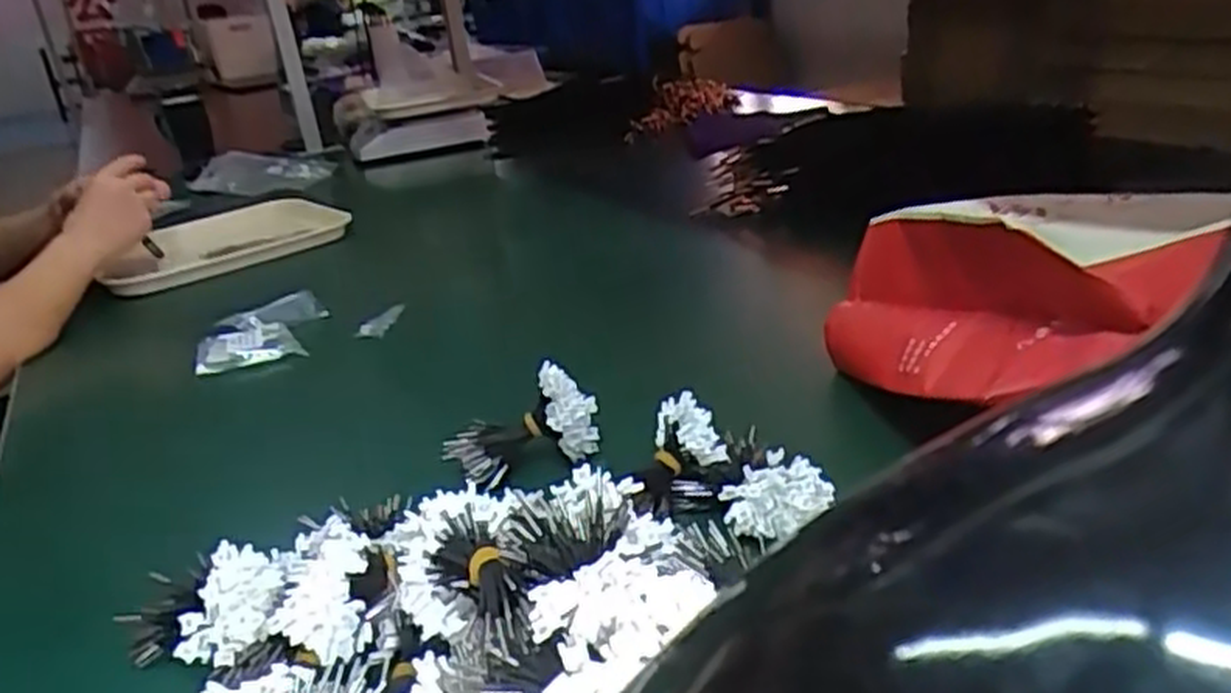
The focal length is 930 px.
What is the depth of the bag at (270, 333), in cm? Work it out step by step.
Opposite edges: (198, 344), (326, 317)
Actual size ~ 12.0 cm
Apparent size = sqrt((326 - 198)**2 + (344 - 317)**2) = 131 px
Distance = focal length * actual size / apparent size = 930 * 12.0 / 131 = 85.2 cm
